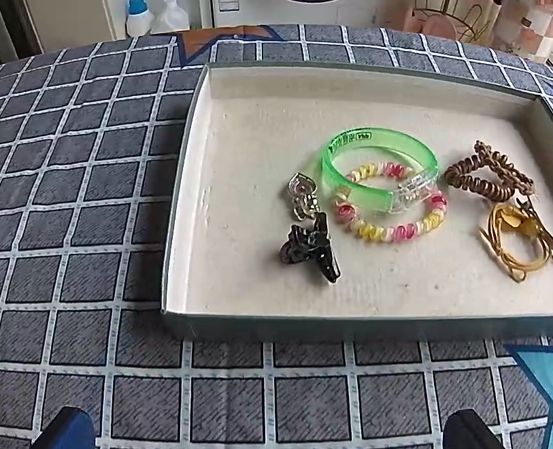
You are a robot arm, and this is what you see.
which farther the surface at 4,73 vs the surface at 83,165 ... the surface at 4,73
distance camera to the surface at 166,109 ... 33 centimeters
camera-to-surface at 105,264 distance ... 24 centimeters
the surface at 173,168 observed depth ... 29 centimeters
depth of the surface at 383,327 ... 19 centimeters
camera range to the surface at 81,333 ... 21 centimeters
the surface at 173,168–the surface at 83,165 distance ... 7 centimeters
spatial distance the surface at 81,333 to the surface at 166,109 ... 19 centimeters
